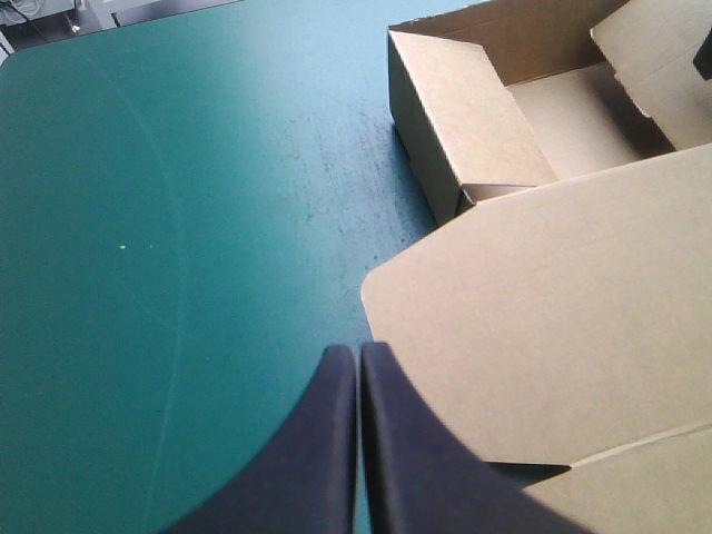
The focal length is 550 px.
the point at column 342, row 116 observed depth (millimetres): 591
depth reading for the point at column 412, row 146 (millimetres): 508
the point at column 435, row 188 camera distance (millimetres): 462
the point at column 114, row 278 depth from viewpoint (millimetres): 505
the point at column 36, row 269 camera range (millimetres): 519
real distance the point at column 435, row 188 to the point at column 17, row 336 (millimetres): 383
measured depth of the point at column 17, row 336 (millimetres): 482
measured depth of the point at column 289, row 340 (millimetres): 455
